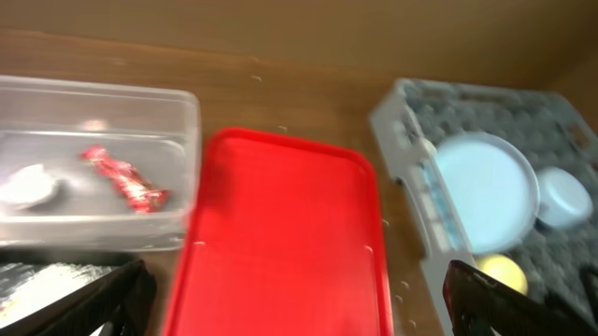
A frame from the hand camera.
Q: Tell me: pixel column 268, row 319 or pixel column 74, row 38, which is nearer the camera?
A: Pixel column 268, row 319 is closer to the camera.
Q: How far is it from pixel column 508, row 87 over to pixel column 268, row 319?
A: I get 92.1 cm.
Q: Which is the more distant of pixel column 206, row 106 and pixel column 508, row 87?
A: Pixel column 508, row 87 is more distant.
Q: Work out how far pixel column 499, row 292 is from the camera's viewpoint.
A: It's roughly 7.1 cm from the lens.
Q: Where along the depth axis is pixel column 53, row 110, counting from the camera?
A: About 40.3 cm.
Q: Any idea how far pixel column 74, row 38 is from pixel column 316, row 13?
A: Estimated: 44.3 cm.
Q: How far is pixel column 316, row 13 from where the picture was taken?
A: Depth: 57.8 cm.
